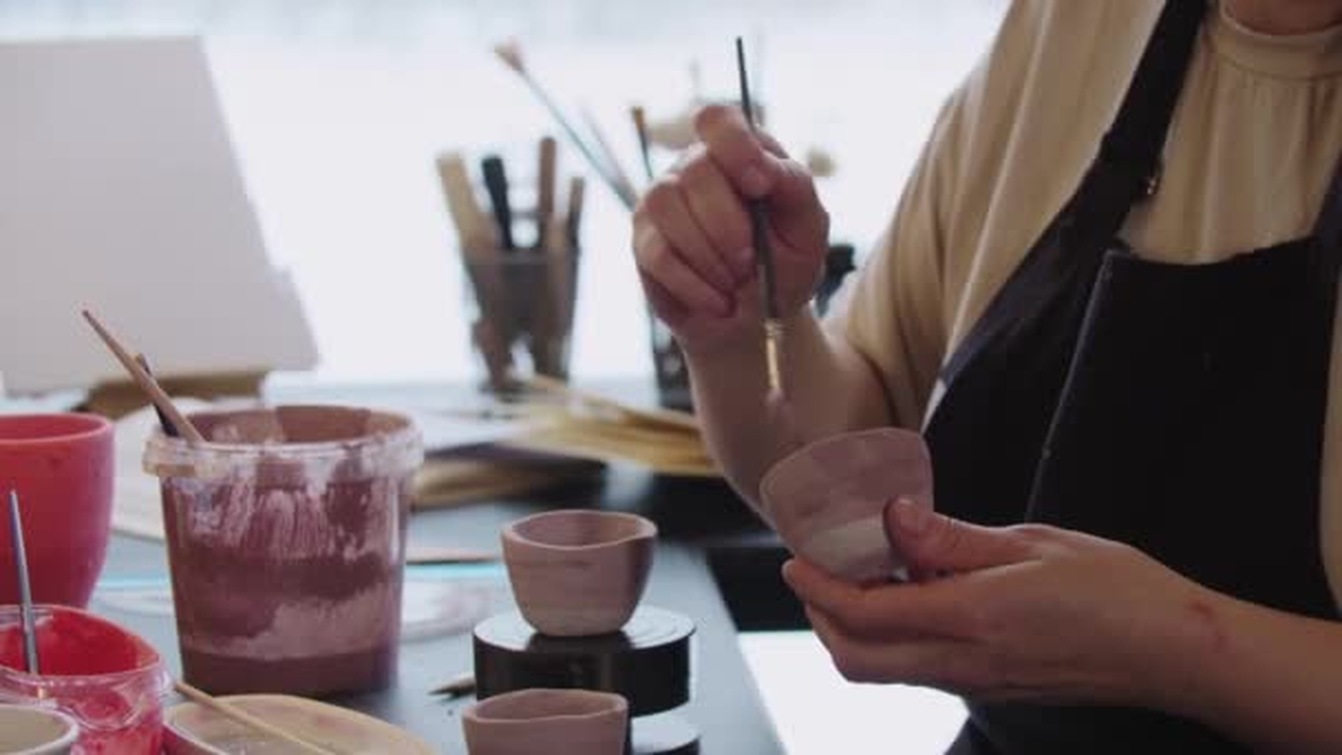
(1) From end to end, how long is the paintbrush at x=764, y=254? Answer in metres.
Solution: Roughly 0.18 m.
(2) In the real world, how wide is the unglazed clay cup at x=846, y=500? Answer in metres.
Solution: Roughly 0.07 m.
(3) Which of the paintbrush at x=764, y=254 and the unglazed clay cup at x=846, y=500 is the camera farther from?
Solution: The paintbrush.
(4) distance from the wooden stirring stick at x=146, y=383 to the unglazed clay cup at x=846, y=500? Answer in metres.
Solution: Roughly 0.32 m.
